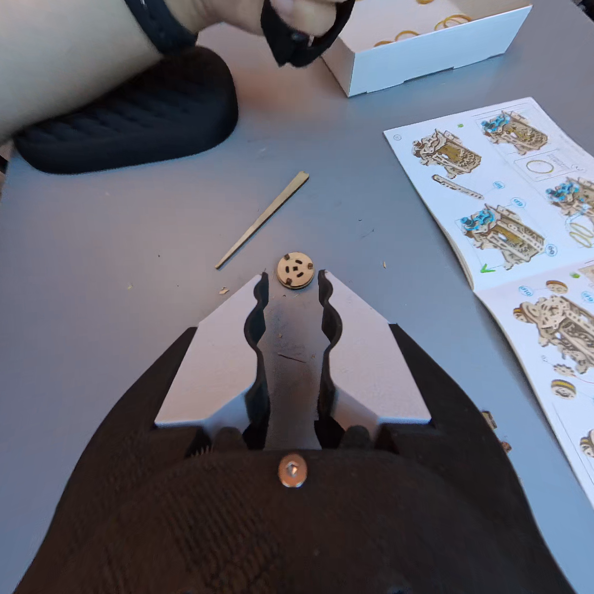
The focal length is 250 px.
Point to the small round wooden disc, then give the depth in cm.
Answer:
(295, 270), 16.7 cm

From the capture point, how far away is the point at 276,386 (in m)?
0.149

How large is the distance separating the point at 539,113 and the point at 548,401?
0.243m

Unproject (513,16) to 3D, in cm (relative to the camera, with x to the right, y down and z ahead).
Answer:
(18.7, -24.3, 21.6)

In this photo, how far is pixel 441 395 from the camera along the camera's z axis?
0.069 meters

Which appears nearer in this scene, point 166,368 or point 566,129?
point 166,368

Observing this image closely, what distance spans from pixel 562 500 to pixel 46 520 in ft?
0.873

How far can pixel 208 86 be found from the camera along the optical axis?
0.701 ft

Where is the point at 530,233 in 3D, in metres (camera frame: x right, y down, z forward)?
(0.163, -0.044, 0.174)

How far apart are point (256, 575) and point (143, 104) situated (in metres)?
0.290

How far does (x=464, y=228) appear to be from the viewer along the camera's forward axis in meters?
0.176

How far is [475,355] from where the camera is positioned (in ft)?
0.502

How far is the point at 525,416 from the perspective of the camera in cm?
14.1

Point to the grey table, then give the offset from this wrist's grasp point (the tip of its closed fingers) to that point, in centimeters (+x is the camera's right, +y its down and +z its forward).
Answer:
[128,225], offset (-12.6, -4.2, 3.6)

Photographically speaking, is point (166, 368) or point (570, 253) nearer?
point (166, 368)

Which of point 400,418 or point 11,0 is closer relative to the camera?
point 400,418

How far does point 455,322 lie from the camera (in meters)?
0.160

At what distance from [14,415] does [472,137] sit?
38.0 centimetres

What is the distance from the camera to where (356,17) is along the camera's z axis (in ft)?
0.891
